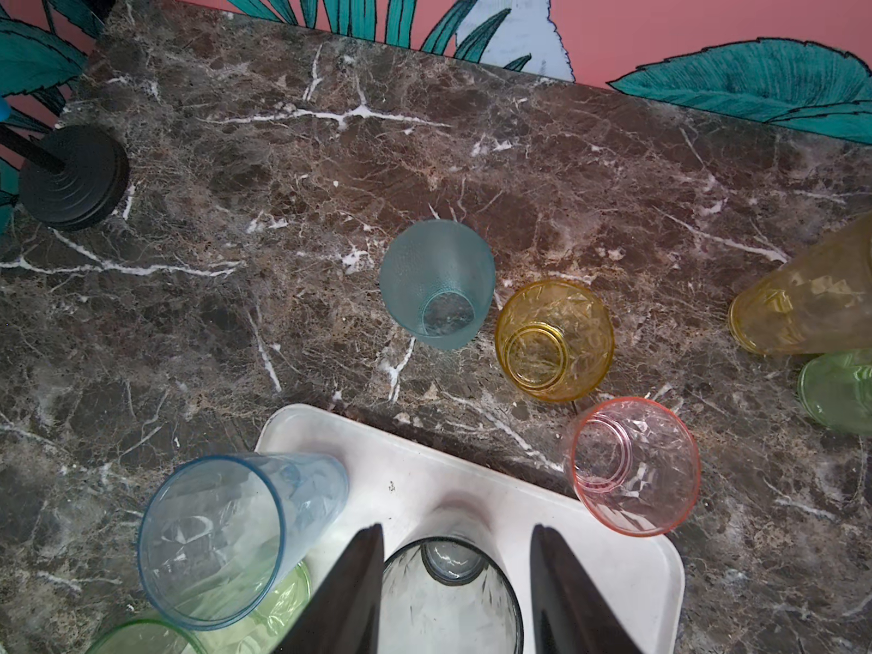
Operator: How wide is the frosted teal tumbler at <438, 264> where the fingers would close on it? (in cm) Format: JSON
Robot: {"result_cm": 8.0}
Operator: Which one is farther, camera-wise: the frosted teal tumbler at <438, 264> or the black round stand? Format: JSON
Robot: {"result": "black round stand"}
